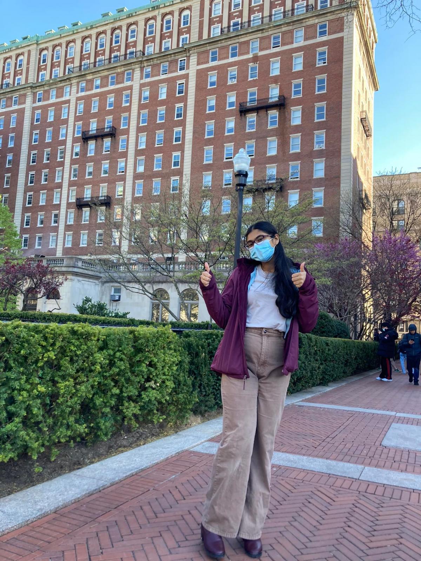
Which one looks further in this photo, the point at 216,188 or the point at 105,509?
the point at 216,188

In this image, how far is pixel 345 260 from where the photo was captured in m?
24.7

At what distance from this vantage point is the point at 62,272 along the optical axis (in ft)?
110

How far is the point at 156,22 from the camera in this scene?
4981 cm

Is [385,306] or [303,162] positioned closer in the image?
[385,306]

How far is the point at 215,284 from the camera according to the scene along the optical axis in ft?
10.00

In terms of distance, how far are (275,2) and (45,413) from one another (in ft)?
162

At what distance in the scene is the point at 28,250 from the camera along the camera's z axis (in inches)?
2069

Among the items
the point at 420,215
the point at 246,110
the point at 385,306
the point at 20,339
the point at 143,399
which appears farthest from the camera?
the point at 246,110

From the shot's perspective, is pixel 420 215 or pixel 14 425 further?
pixel 420 215

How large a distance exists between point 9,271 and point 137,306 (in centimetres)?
1334

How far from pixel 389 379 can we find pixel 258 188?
13609mm

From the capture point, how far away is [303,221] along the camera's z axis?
69.7 ft

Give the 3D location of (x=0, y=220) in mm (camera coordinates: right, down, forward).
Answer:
(-18372, -5225, 39031)

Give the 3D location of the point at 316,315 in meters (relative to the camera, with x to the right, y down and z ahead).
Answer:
(0.73, 0.24, 3.09)

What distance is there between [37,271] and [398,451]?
2327cm

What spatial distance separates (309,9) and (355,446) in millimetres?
45349

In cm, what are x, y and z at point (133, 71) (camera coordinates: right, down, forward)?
(-860, -2327, 4969)

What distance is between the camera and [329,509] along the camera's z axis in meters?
3.59

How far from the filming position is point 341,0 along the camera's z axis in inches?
1172

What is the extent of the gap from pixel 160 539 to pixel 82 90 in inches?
2229

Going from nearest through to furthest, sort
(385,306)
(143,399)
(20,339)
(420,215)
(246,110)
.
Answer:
(20,339) → (143,399) → (385,306) → (420,215) → (246,110)

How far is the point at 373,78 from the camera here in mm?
50469
